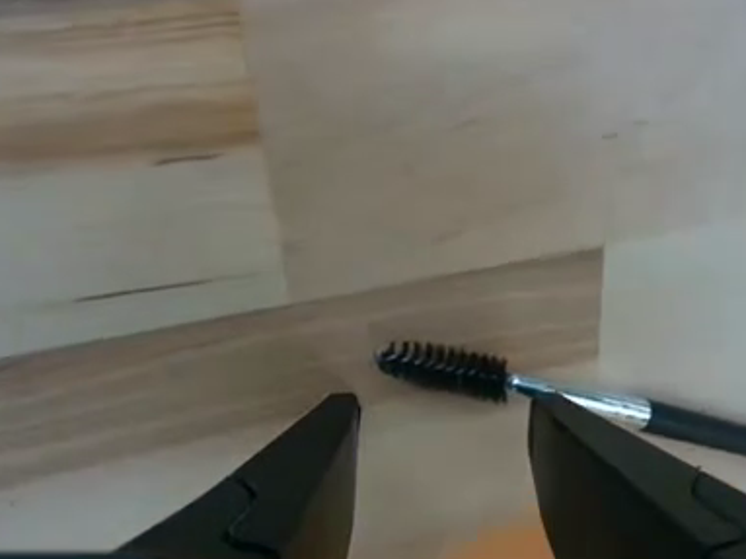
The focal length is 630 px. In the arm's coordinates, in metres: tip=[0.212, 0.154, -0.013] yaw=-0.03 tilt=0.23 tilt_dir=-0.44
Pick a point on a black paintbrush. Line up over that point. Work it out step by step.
Black paintbrush: pixel (437, 367)
Where the gripper would land: (446, 412)
Error right in the image ≈ -0.002 m
Error up in the image ≈ 0.011 m
Image right, in the arm's axes = (cos(yaw), sin(yaw)) = (cos(-0.03), sin(-0.03)) = (1.000, -0.030)
Image up, in the arm's axes = (-sin(yaw), cos(yaw)) = (0.030, 1.000)
Move = error right · image right + error up · image up = -0.002 · (1.000, -0.030) + 0.011 · (0.030, 1.000) = (-0.002, 0.011) m
Goal = tip + move = (0.212, 0.154) + (-0.002, 0.011) = (0.210, 0.165) m
Distance to move = √((-0.002)² + 0.011²) = 0.011 m
Lined up before the move (within 0.02 m)? 0.011 < 0.02, so yes
